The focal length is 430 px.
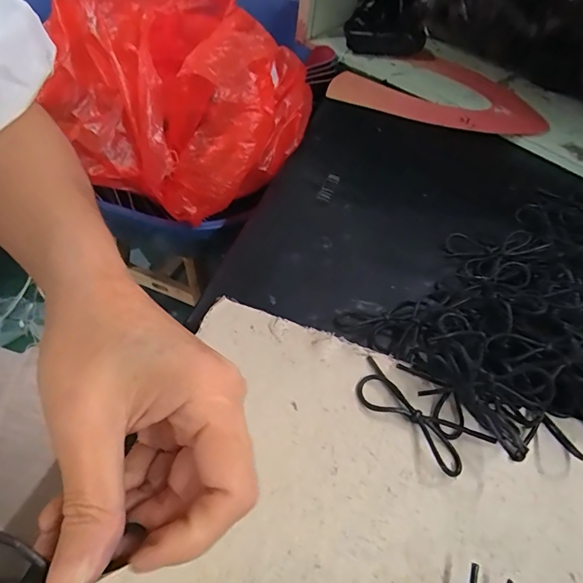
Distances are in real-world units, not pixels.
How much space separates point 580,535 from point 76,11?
575mm

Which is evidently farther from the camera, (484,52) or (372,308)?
(484,52)

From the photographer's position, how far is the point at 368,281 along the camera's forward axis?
35.5 cm

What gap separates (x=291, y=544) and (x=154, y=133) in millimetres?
368

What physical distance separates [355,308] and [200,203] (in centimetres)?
18.9

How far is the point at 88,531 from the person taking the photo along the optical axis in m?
0.140

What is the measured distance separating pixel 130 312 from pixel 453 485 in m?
0.195

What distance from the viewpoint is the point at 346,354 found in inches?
10.91

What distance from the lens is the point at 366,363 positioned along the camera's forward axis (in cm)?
27.4

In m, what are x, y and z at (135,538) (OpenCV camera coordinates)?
(-0.054, 0.086, 0.149)

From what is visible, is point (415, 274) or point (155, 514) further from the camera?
point (415, 274)

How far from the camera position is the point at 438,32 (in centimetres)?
68.1

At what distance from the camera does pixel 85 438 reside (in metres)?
0.144

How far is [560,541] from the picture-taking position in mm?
226

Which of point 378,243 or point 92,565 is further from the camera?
point 378,243

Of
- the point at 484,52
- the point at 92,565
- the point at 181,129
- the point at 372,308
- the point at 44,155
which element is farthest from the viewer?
the point at 484,52

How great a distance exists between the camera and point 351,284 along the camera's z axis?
349 millimetres

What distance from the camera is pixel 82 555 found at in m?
0.137

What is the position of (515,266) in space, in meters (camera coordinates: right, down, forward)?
(0.193, -0.022, 0.362)

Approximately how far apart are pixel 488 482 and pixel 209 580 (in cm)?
15.7

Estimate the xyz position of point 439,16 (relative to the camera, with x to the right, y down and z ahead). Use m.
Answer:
(0.234, -0.437, 0.667)

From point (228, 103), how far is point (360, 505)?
33.4cm

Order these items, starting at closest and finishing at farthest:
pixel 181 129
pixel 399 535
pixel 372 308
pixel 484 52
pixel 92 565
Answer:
pixel 92 565, pixel 399 535, pixel 372 308, pixel 181 129, pixel 484 52
